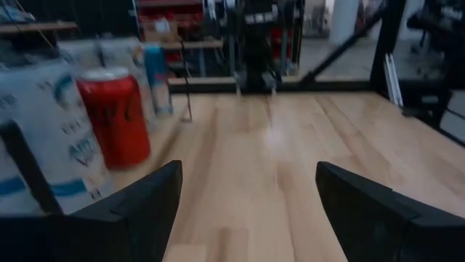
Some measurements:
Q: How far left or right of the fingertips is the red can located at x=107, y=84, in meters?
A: 0.152 m to the left or so.
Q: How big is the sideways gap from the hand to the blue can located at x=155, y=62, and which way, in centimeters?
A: Roughly 15.3 cm to the left for the blue can located at x=155, y=62.
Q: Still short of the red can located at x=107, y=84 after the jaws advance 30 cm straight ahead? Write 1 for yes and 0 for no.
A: 0
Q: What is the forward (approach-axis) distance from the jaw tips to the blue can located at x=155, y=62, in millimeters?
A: The blue can located at x=155, y=62 is 347 mm ahead.
